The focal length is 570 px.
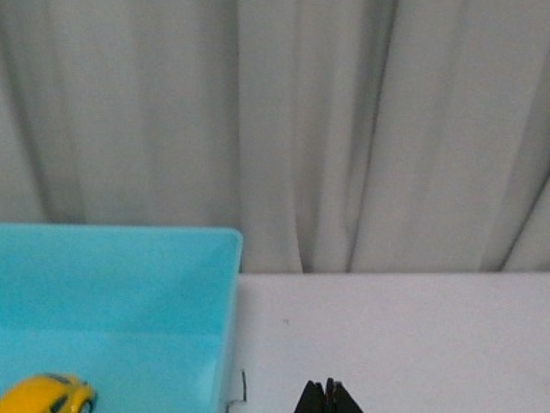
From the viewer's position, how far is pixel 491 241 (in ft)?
1.786

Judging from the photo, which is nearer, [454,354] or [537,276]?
[454,354]

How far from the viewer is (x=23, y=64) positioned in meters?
0.446

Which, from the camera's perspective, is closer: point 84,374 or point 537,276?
point 84,374

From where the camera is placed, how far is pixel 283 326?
0.488 metres

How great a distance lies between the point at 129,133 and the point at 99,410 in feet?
0.715

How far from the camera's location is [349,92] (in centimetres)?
46.0

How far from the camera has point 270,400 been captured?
41.4 centimetres

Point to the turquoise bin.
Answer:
(221, 344)

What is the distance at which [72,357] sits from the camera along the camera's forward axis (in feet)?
1.458

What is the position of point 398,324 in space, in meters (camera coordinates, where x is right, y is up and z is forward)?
(0.109, -0.105, 0.497)

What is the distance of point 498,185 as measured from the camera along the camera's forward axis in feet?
1.644

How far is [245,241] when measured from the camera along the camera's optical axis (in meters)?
0.523

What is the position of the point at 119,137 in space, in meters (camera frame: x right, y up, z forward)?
(-0.126, 0.055, 0.464)

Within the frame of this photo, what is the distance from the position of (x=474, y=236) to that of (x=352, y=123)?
0.166 meters

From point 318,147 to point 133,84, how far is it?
15.7 cm

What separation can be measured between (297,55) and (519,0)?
161 millimetres
